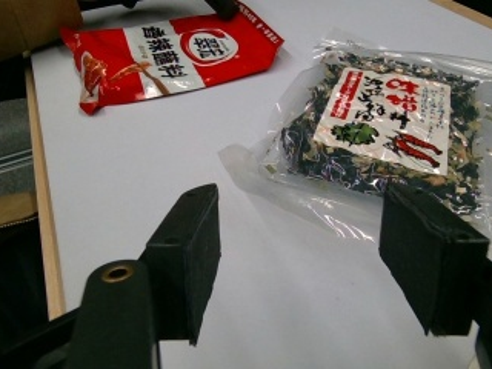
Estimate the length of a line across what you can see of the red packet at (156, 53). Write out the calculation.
True size ≈ 21.1 cm
Endpoints: (79, 71), (269, 28)
Size in pixels = √((269 - 79)² + (71 - 28)²) = 195 px
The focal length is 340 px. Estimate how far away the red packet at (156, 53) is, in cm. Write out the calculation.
Distance from the camera = focal length · true size / size in pixels = 340 · 21.1 / 195 = 36.8 cm
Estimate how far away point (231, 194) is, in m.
0.244
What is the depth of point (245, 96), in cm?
32.2
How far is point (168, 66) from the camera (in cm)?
34.8
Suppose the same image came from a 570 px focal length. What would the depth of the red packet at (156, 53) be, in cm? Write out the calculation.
Distance from the camera = focal length · true size / size in pixels = 570 · 21.1 / 195 = 61.7 cm
